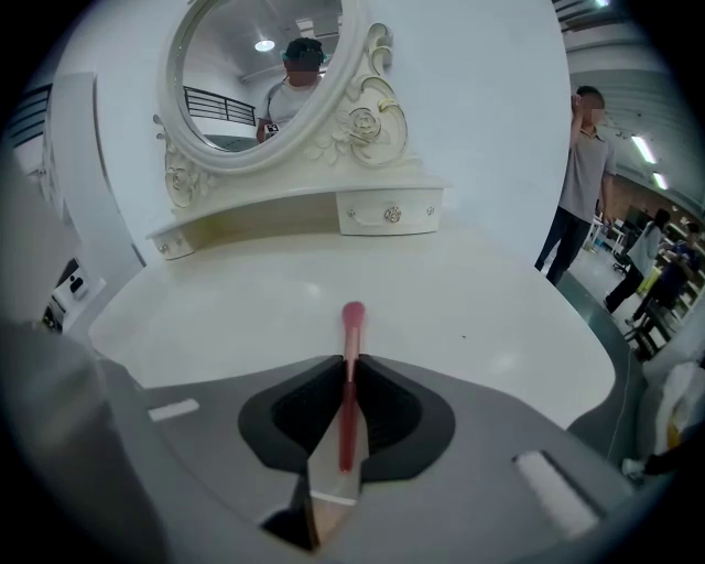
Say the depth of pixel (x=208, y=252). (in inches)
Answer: Its depth is about 12.5 in.
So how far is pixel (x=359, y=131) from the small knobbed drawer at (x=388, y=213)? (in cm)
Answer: I'd say 19.2 cm.
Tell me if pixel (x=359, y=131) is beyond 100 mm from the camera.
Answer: yes
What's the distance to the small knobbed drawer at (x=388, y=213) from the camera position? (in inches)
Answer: The depth is 10.2 in.
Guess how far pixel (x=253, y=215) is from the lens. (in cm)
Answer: About 36.9 cm.
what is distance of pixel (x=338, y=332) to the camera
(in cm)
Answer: I'd say 14.9 cm.
